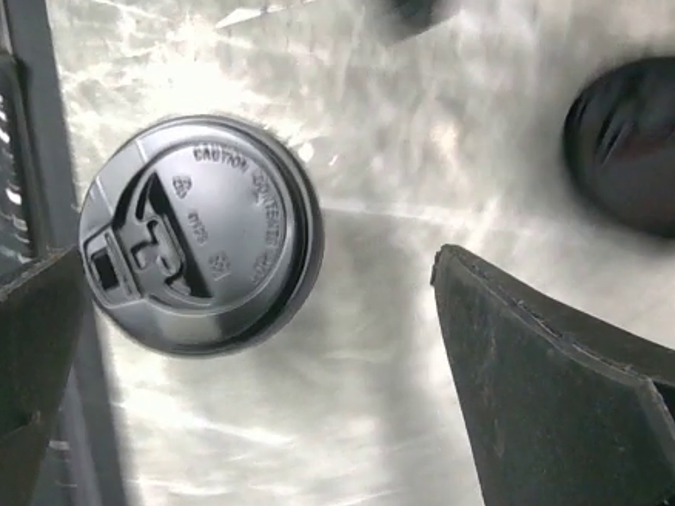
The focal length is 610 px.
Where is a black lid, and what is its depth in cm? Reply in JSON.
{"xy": [201, 219], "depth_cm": 20.9}
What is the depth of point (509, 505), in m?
0.10
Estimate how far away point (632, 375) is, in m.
0.07
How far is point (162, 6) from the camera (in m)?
0.35
